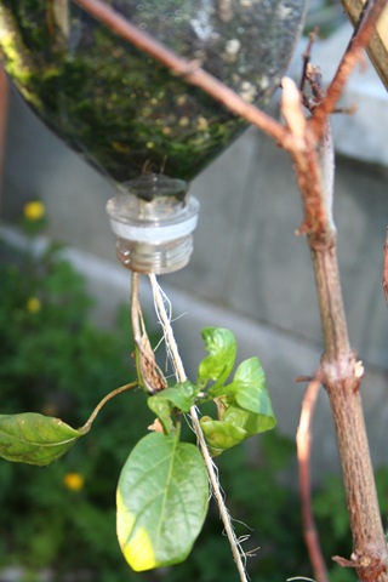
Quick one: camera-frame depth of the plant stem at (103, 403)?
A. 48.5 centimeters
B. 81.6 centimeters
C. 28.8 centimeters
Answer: A. 48.5 centimeters
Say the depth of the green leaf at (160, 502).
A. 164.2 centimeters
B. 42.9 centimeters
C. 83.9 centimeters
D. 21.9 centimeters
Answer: B. 42.9 centimeters
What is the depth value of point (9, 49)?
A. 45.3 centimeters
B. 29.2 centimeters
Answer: A. 45.3 centimeters
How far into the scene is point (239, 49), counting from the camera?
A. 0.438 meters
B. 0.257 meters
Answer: A. 0.438 meters
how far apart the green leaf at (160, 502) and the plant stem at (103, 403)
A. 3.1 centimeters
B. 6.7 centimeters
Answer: B. 6.7 centimeters
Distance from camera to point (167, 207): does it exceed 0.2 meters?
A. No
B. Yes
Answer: B. Yes
